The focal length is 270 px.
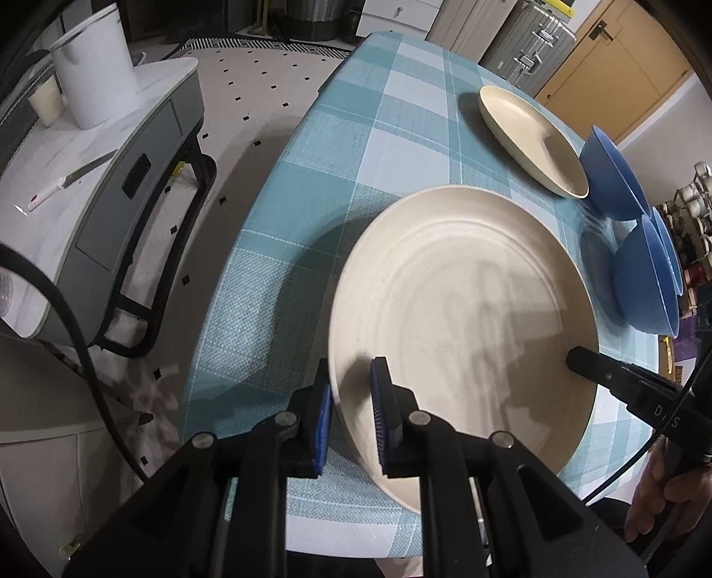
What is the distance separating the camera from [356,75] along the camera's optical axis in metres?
0.231

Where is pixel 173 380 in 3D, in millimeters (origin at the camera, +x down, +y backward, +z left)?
(187, -481, 393)

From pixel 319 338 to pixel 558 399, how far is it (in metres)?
0.173

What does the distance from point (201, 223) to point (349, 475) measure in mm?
653

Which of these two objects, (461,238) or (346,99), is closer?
(461,238)

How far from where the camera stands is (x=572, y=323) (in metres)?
0.156

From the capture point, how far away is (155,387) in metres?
0.466

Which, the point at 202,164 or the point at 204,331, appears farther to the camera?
the point at 202,164

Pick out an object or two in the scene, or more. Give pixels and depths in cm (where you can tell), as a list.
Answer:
- cream plate (467, 320): 15.2 cm
- white side table (111, 147)
- white canister (96, 76)

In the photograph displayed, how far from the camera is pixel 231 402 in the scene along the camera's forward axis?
12.7 centimetres

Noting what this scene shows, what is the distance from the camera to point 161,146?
34.2cm

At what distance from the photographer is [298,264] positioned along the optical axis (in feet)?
0.513

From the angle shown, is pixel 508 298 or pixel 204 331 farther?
pixel 508 298

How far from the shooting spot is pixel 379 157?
0.640ft

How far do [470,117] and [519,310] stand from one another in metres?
0.241

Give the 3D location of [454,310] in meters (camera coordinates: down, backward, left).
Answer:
(0.009, -0.152, -0.059)

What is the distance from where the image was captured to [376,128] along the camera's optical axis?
205 millimetres

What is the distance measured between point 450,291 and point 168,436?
63.4 cm
